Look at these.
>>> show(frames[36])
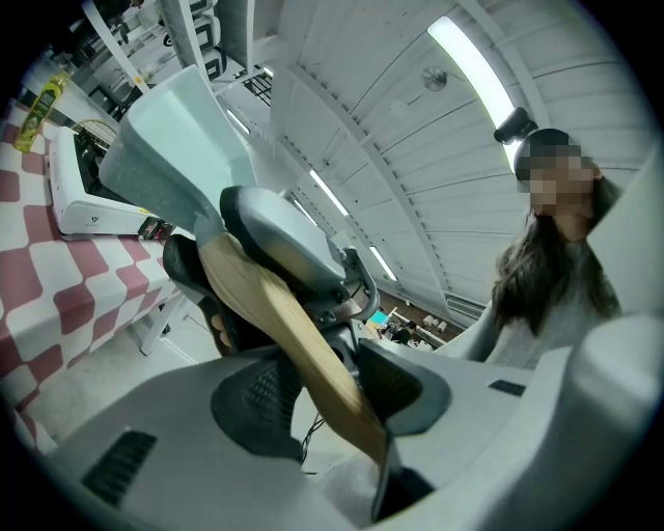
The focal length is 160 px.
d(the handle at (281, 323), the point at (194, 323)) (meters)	1.57
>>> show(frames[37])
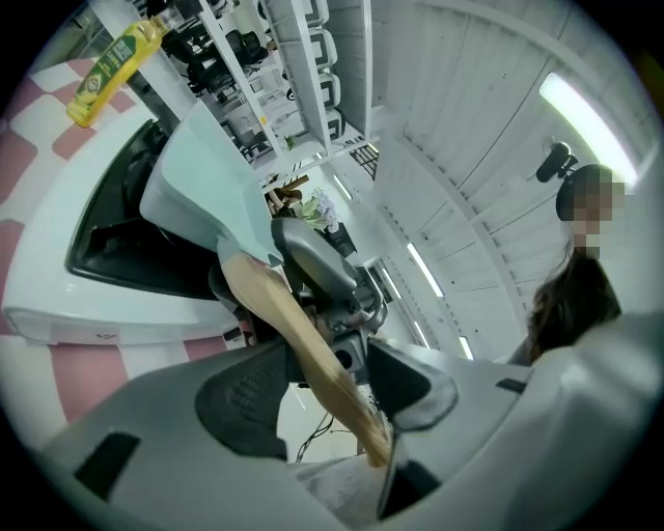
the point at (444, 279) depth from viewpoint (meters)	2.99
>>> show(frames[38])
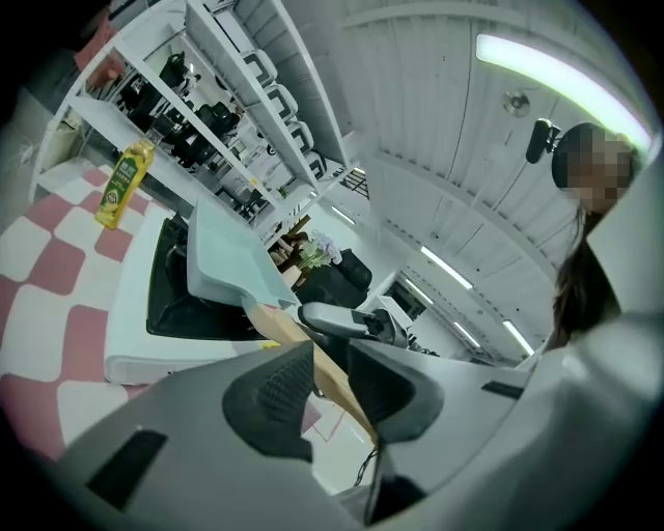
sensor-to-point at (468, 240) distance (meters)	2.15
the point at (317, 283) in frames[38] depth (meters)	1.17
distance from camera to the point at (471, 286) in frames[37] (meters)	2.23
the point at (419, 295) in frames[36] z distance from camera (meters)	3.88
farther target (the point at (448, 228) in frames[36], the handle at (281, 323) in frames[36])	point at (448, 228) in frames[36]
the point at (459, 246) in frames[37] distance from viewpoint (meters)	2.16
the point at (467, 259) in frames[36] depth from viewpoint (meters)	2.09
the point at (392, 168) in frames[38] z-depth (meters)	2.11
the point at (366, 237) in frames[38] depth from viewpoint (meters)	4.98
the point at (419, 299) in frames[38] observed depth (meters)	4.91
